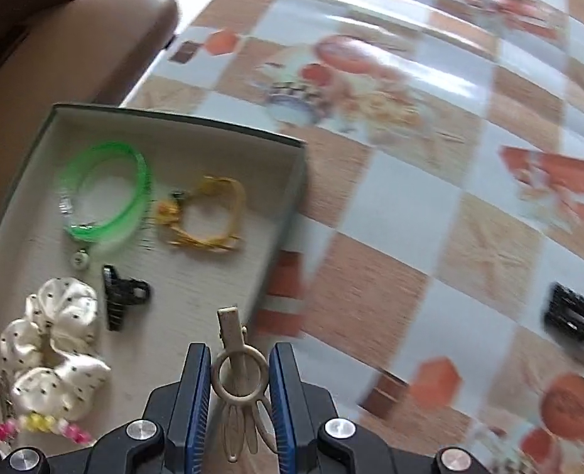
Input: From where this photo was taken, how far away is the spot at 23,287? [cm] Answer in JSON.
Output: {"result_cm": 24.7}
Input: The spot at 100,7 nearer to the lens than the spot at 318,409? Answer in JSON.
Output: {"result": false}
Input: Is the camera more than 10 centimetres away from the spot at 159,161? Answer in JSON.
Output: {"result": true}
